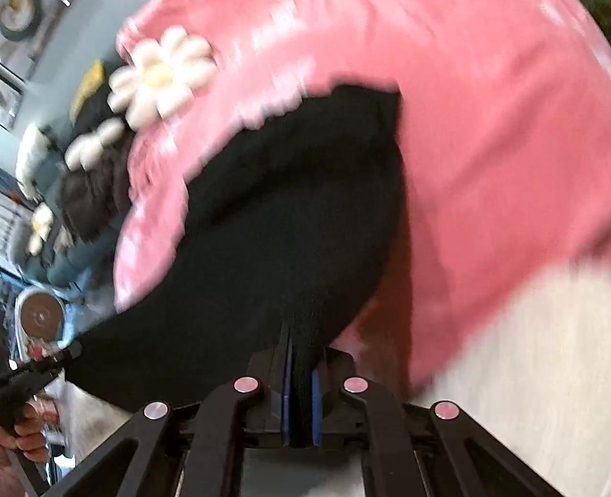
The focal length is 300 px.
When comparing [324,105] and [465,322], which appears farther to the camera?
[324,105]

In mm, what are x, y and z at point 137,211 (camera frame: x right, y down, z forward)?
(-489, -107, 754)

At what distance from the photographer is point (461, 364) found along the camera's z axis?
0.222 m

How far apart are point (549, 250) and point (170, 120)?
1179 millimetres

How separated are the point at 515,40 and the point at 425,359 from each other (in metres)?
0.454

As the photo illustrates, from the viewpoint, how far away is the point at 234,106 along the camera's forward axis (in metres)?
0.645

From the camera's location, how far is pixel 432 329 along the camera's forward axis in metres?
0.249

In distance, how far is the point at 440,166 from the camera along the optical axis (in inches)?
11.81

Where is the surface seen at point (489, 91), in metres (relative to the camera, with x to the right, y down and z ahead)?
(0.243, -0.206, 0.292)

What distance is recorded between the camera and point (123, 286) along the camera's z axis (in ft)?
2.201

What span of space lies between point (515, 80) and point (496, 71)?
37 millimetres

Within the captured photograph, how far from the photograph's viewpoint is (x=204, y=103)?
859mm

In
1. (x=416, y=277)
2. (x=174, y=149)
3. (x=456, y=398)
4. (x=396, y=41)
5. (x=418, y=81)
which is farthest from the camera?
(x=174, y=149)

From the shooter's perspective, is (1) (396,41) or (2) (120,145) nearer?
(1) (396,41)

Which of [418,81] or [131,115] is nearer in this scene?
[418,81]

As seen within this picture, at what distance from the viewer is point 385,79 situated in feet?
1.332

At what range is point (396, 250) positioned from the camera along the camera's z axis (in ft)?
0.963

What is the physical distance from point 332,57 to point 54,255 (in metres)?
2.258

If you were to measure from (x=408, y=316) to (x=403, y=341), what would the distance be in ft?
0.079

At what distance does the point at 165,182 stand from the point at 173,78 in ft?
2.030

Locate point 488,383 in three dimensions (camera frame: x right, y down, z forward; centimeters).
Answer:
(16.0, 11.8, 20.2)

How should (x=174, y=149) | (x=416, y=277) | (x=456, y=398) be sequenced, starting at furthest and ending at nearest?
1. (x=174, y=149)
2. (x=416, y=277)
3. (x=456, y=398)

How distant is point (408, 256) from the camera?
0.933ft
